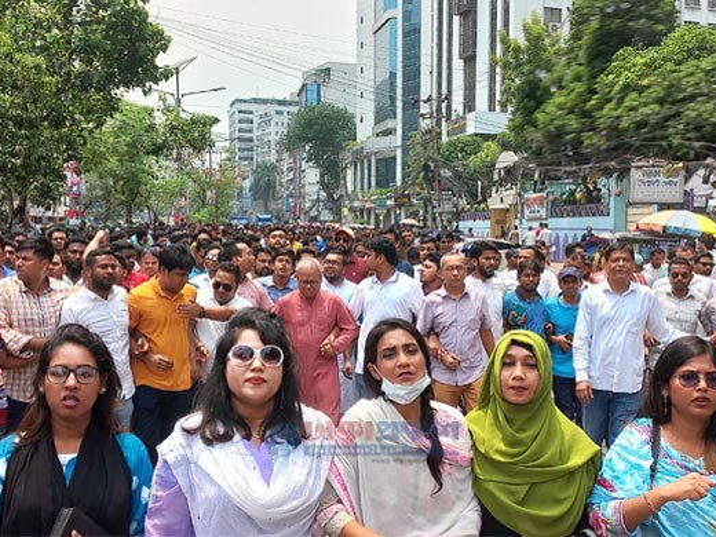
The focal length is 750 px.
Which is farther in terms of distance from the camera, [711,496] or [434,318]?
[434,318]

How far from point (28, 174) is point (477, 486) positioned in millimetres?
14804

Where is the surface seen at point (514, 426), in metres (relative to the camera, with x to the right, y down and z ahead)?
(0.58, 0.58, 2.78)

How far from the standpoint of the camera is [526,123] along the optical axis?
1074cm

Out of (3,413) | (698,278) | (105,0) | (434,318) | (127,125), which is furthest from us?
(127,125)

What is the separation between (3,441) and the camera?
2647 millimetres

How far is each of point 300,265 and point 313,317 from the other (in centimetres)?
43

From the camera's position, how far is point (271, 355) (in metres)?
2.64

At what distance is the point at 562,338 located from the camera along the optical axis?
6.13 metres

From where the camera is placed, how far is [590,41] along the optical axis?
858 cm

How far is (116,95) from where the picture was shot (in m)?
19.7

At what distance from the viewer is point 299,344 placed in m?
5.78

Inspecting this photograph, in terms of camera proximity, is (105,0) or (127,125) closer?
(105,0)

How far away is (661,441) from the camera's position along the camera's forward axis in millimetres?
2740

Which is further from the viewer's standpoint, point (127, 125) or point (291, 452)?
point (127, 125)

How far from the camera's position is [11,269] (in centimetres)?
701

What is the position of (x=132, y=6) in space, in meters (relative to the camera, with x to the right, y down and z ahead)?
(-5.62, -6.54, 18.80)

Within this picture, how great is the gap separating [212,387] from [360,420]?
1.80ft

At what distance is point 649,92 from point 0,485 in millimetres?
6205

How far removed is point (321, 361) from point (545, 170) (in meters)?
3.05

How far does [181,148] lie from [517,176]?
62.4ft

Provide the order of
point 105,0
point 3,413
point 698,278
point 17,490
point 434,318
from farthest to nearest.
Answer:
point 105,0 > point 698,278 > point 434,318 > point 3,413 > point 17,490

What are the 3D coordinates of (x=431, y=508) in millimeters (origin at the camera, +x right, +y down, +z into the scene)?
(268, 872, 2731)
